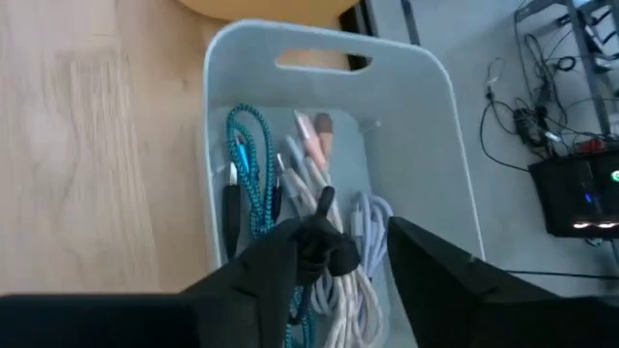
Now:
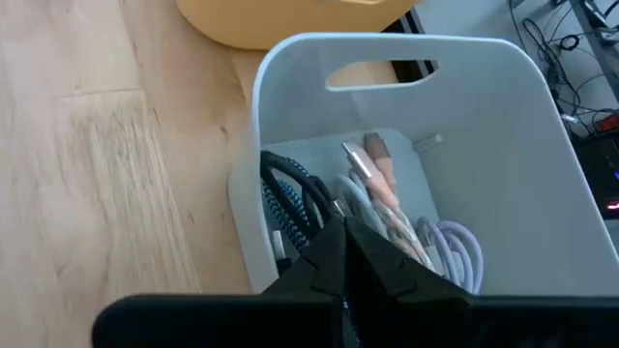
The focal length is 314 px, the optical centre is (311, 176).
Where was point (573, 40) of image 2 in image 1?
[570, 61]
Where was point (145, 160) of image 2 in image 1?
[114, 96]
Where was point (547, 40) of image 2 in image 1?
[545, 58]
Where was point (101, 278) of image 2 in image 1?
[67, 181]
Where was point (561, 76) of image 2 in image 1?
[553, 95]
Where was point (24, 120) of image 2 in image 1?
[16, 47]
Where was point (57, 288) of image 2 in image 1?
[31, 182]
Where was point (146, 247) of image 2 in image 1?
[106, 164]
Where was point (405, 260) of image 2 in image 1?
on the gripper
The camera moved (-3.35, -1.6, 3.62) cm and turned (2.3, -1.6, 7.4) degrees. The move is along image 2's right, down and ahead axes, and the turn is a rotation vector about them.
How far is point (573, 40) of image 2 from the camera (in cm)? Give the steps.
In image 1: (570, 61)
Lens distortion: small
With the camera's turn undone = (570, 61) rotated by (-2.3, 1.6, -7.4) degrees = (564, 40)
Disparity in x = 564 − 573 = -9 px, too small to triangulate
Depth ≈ 225.6 cm
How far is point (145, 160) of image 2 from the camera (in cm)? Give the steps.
In image 1: (114, 96)
Lens distortion: small
With the camera's turn undone = (114, 96) rotated by (-2.3, 1.6, -7.4) degrees = (120, 135)
Disparity in x = 120 − 145 = -25 px
Pixels from centre = 120 − 311 = -191 px
Depth = (focal length × move right − pixels from centre × move ahead) ÷ disparity = (314 × (-3.35) − (-191) × 3.62) ÷ (-25) = (-1051.9 − (-691.42)) ÷ (-25) = -360.48 ÷ (-25) = 14.4 cm
